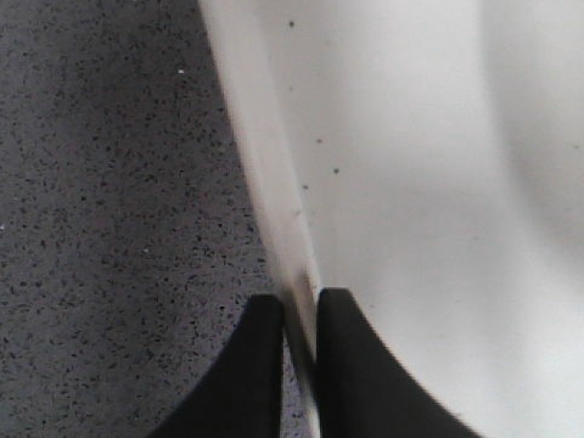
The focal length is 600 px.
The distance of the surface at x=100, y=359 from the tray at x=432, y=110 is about 20 cm.
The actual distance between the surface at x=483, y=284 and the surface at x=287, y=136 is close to 5 cm.
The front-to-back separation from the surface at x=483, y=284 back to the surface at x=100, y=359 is 14 cm.
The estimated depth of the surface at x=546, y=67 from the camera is 12 cm.
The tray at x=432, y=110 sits 12 cm from the camera.
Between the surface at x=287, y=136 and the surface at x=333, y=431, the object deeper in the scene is the surface at x=287, y=136.
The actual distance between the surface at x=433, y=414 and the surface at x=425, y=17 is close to 8 cm.
